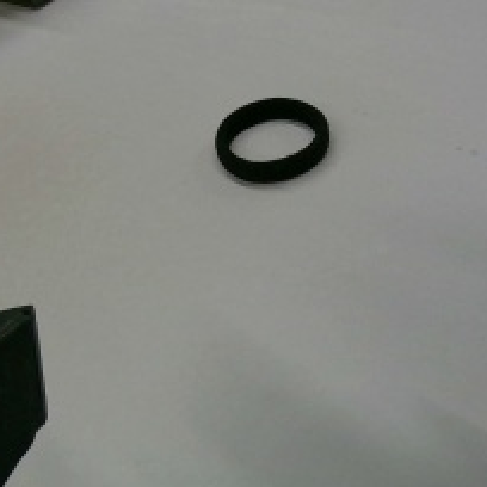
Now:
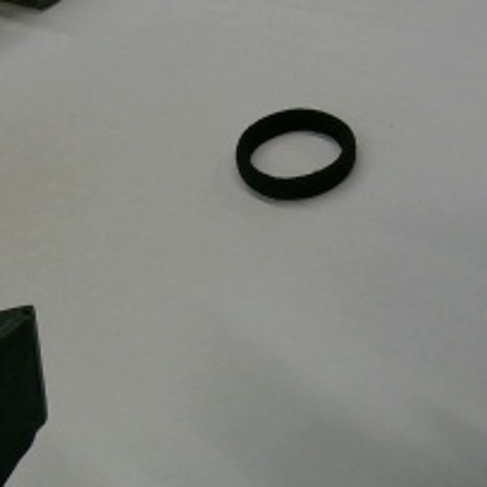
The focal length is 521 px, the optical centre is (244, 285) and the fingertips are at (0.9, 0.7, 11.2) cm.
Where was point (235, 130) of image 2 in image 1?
[215, 118]
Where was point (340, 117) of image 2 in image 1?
[315, 105]
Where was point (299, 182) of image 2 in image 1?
[274, 165]
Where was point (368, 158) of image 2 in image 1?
[341, 143]
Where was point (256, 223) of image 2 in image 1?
[235, 206]
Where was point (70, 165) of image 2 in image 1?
[59, 154]
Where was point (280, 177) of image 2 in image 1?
[256, 161]
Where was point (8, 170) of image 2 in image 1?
[0, 159]
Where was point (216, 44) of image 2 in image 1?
[199, 38]
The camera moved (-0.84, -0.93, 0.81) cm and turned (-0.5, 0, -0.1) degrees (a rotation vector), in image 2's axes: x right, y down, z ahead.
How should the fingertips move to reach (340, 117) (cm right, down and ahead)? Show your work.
Same point in image 1: (315, 105)
Lens distortion: small, but there's too little parallax to triangulate reliably
Depth by eye ≈ 20.8 cm
Right of the camera = (x - centre x) * depth / focal length = (340 - 244) * 20.8 / 521 = 3.8 cm
Down from the camera = (y - centre y) * depth / focal length = (117 - 285) * 20.8 / 521 = -6.7 cm
From the fingertips = (right, down, depth) - fingertips = (3.8, -6.7, 20.8) - (0.9, 0.7, 11.2) = (2.9, -7.4, 9.6) cm
Is that point where the fingertips would close? no
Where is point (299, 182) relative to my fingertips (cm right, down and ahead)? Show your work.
Same point in image 1: (274, 165)
Lens distortion: small
Without the rotation = (274, 165) rotated by (0.5, 0, 0.1) degrees = (274, 160)
Disparity in x = 274 - 299 = -25 px
Pixels from centre = 274 - 244 = 30 px
Depth = (focal length * move right - pixels from centre * move ahead) / disparity = (521 * (-0.84) - 30 * 0.81) / (-25) = (-437.64 - 24.3) / (-25) = -461.94 / (-25) = 18.5 cm
Right of the camera = (x - centre x) * depth / focal length = (299 - 244) * 18.5 / 521 = 2.0 cm
Down from the camera = (y - centre y) * depth / focal length = (182 - 285) * 18.5 / 521 = -3.7 cm
From the fingertips = (right, down, depth) - fingertips = (2.0, -3.7, 18.5) - (0.9, 0.7, 11.2) = (1.1, -4.4, 7.3) cm
Is that point where the fingertips would close? no
